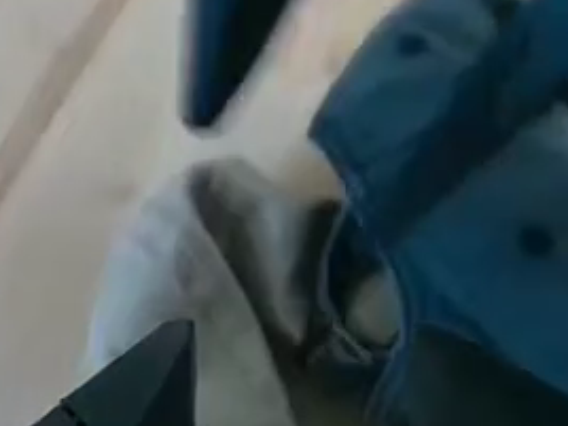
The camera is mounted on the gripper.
Now find how far pixel (58, 397) is from pixel (318, 274). (in inches)
Answer: 3.5 inches
Depth order question: does pixel (37, 376) come after pixel (276, 66) going away from the camera? Return a boolean.
Answer: false
which is nearer, pixel (318, 274) or pixel (255, 3)
Answer: pixel (255, 3)
I'd like to know the distance between pixel (255, 3) and pixel (47, 244). (in inches)
Answer: 4.8 inches
From the camera's viewpoint, is pixel (58, 397) closer in than pixel (113, 215)? Return a boolean.
Answer: true
